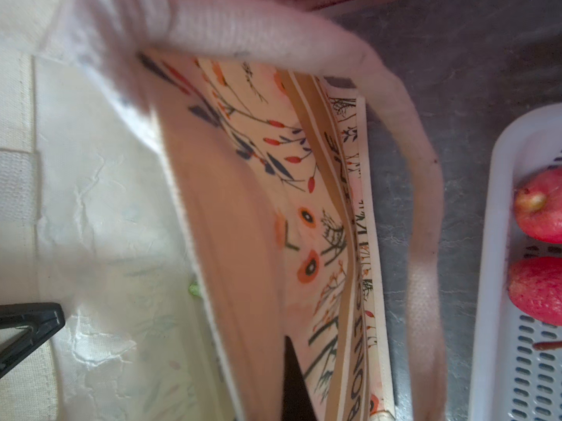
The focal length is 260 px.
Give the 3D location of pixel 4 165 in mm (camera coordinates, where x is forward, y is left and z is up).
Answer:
(154, 172, 26)

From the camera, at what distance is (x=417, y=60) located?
33.7cm

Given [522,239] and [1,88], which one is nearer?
[1,88]

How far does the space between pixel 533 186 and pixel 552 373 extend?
0.549 feet

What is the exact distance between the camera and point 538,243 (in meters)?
0.27

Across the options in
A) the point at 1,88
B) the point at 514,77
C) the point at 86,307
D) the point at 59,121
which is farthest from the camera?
the point at 514,77

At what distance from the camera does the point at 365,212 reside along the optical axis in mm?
347

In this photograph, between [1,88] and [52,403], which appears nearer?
[1,88]

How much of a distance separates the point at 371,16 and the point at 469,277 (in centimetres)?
34.4

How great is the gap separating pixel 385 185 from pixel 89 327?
33.7 centimetres

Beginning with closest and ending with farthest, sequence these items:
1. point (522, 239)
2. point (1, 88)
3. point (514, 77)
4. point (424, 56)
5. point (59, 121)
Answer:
point (1, 88), point (59, 121), point (522, 239), point (514, 77), point (424, 56)

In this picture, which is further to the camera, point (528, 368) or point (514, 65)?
point (514, 65)

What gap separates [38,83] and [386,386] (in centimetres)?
42.1

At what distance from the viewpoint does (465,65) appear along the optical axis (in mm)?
313

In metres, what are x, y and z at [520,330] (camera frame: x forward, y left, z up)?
(0.270, -0.237, -0.111)

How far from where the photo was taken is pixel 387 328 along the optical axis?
32.8 cm

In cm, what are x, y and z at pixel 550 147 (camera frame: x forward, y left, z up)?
(21.8, -21.6, 4.8)

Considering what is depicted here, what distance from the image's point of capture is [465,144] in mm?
306

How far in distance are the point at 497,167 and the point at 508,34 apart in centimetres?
19.8

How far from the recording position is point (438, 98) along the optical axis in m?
0.32

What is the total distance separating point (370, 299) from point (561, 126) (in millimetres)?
233

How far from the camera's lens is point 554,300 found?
0.723 feet

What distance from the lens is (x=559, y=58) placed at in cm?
27.5
